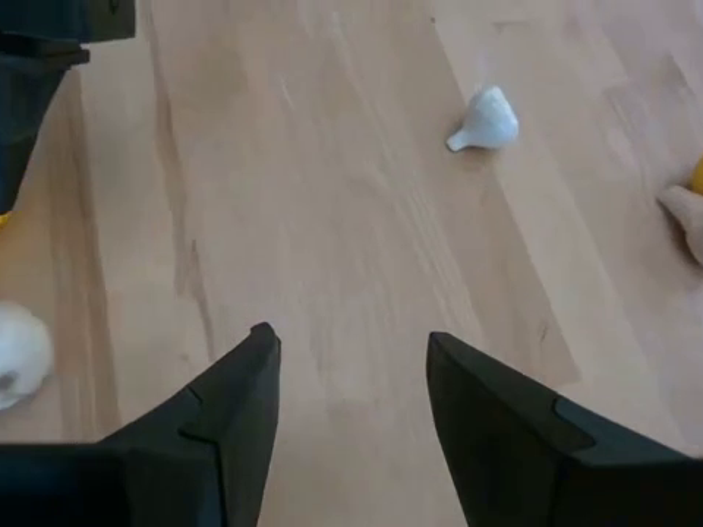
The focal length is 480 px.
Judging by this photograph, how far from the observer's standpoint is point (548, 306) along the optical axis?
0.28 m

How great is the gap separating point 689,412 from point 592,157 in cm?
16.4

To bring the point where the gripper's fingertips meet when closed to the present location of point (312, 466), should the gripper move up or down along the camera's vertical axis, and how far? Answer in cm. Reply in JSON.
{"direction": "down", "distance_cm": 7.6}

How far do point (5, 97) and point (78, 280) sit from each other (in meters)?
0.09

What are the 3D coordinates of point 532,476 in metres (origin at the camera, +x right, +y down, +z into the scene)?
(0.025, 0.030, 0.068)

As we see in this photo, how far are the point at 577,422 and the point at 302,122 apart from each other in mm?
249

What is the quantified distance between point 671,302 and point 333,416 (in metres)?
0.22

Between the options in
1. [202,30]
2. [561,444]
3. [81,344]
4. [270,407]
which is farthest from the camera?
[202,30]

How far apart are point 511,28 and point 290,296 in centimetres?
26.3

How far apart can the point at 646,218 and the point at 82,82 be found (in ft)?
1.17

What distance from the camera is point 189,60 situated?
0.28 metres

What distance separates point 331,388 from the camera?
0.767 feet

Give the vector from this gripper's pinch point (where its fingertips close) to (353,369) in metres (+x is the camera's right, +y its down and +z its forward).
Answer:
(-0.001, 0.035, 0.130)

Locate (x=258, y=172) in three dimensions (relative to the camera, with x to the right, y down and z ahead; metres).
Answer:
(-0.053, -0.052, 0.266)

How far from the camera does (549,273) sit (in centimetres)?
28.7

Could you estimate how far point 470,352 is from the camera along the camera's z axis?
97 mm

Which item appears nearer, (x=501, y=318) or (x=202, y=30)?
(x=501, y=318)

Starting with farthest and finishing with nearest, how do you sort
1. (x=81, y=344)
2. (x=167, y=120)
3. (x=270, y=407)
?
(x=167, y=120) > (x=81, y=344) > (x=270, y=407)

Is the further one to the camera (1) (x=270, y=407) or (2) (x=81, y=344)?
(2) (x=81, y=344)

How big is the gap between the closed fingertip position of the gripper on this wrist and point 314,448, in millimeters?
133

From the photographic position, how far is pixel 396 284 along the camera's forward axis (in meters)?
0.26

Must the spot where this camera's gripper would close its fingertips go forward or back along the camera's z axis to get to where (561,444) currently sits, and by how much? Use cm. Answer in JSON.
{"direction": "back", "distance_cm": 4.7}

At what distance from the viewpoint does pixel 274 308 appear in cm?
24.1

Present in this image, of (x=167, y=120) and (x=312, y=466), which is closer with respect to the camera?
(x=312, y=466)

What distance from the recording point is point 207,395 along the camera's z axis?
69 mm

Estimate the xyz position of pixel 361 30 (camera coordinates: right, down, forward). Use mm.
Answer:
(6, -157, 320)

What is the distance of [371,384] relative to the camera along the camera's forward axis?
0.786 ft
